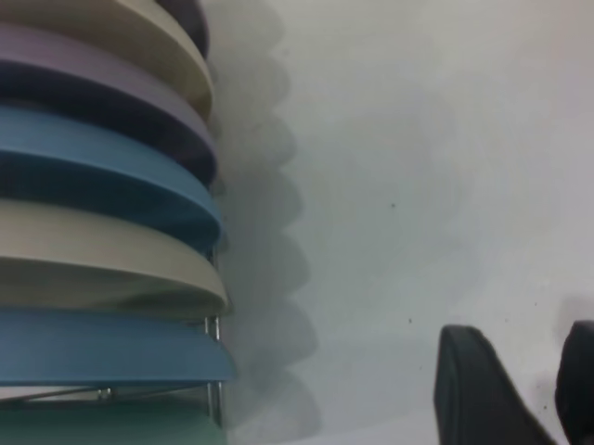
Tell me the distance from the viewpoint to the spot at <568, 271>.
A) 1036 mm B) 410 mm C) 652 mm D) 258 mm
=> D) 258 mm
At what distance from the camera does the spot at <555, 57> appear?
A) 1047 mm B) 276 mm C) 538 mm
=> B) 276 mm
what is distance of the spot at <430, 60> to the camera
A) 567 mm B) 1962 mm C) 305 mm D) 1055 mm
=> C) 305 mm
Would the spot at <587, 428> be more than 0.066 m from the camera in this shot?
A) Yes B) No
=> A) Yes
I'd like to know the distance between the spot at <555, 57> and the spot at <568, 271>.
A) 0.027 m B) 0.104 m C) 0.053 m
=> B) 0.104 m
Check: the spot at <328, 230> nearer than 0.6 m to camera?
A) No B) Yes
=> B) Yes
